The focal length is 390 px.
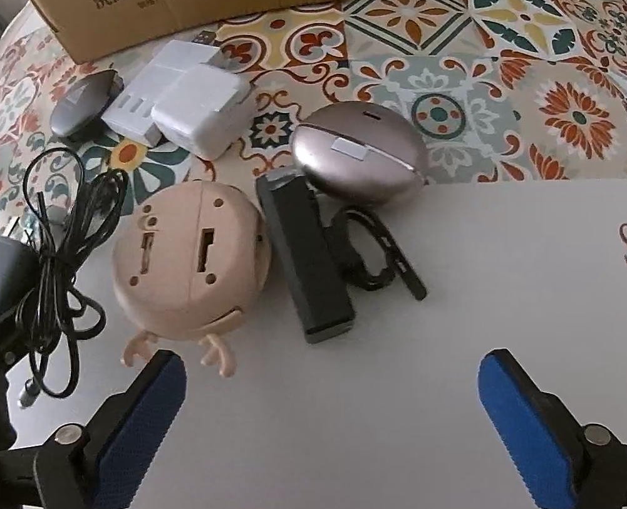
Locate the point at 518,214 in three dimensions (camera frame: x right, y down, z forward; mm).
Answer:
(98, -19, 166)

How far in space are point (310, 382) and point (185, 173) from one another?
0.13m

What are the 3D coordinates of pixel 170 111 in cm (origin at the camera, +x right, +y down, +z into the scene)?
(-7.5, -7.4, 18.1)

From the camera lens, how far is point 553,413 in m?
0.07

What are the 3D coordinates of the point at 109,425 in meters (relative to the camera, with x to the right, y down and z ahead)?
(-0.046, 0.039, 0.073)

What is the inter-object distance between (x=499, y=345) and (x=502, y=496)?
0.07 metres

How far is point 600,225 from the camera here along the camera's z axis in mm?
157

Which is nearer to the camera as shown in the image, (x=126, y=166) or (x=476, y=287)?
(x=476, y=287)

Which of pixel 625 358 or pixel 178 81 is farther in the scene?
pixel 178 81

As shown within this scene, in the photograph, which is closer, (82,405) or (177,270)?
(177,270)

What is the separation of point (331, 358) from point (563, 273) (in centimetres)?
11.4

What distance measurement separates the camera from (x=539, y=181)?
17.0cm

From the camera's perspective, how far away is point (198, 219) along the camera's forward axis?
151mm

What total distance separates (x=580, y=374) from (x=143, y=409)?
171 millimetres

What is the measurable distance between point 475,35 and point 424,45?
39 mm

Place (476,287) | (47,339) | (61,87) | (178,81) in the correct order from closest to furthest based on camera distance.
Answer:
(47,339), (476,287), (178,81), (61,87)

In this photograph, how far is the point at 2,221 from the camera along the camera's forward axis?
21.7cm

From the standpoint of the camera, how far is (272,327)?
0.17m

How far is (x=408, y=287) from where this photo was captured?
0.524ft

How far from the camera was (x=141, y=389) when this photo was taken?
0.09 m

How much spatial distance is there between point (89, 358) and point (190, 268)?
9.2cm

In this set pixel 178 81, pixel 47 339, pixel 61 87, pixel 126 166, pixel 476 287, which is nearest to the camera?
pixel 47 339

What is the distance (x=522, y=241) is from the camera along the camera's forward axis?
0.16 meters
